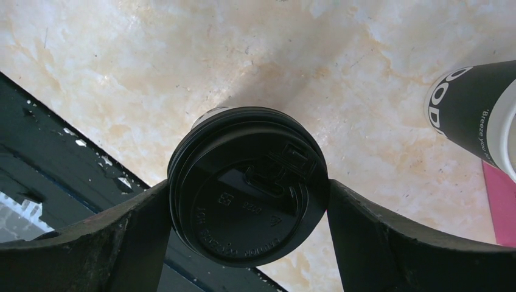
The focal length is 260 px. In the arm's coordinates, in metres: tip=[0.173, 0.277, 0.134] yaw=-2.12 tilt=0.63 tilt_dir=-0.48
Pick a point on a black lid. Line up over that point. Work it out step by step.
Black lid: pixel (247, 173)
Where the gripper would land: (251, 184)
Gap right in the image: about 0.000 m
Gap up in the image: about 0.014 m
Image right, in the arm's axes = (cos(yaw), sin(yaw)) = (cos(-2.12), sin(-2.12)) = (-0.522, -0.853)
Image up, in the arm's axes = (-sin(yaw), cos(yaw)) = (0.853, -0.522)
Move = gap right * image right + gap up * image up = 0.000 * (-0.522, -0.853) + 0.014 * (0.853, -0.522) = (0.012, -0.007) m
Target = tip + move = (0.173, 0.277) + (0.012, -0.007) = (0.185, 0.270) m
Distance to move = sqrt(0.012^2 + (-0.007)^2) = 0.014 m
Lined up before the move (within 0.02 m)? 0.014 < 0.02, so yes
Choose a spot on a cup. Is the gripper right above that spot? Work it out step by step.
Cup: pixel (470, 103)
Where the gripper would land: (251, 184)
Gap right in the image: about 0.148 m
Gap up in the image: about 0.044 m
Image right, in the arm's axes = (cos(yaw), sin(yaw)) = (cos(-2.12), sin(-2.12)) = (-0.522, -0.853)
Image up, in the arm's axes = (-sin(yaw), cos(yaw)) = (0.853, -0.522)
Move = gap right * image right + gap up * image up = 0.148 * (-0.522, -0.853) + 0.044 * (0.853, -0.522) = (-0.040, -0.149) m
Target = tip + move = (0.173, 0.277) + (-0.040, -0.149) = (0.133, 0.128) m
Distance to move = sqrt((-0.040)^2 + (-0.149)^2) = 0.154 m
Lined up (within 0.02 m)? 0.154 >= 0.02, so no
